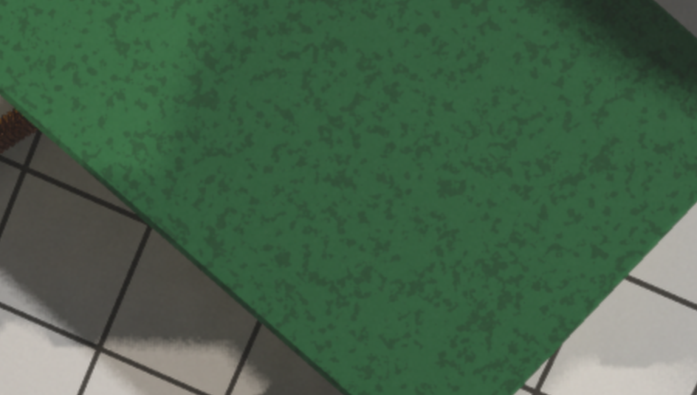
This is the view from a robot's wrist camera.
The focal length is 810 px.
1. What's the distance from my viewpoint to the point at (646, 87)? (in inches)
4.5
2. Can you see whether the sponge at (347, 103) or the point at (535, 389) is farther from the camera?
point at (535, 389)
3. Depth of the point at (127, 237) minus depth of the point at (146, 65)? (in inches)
1.6
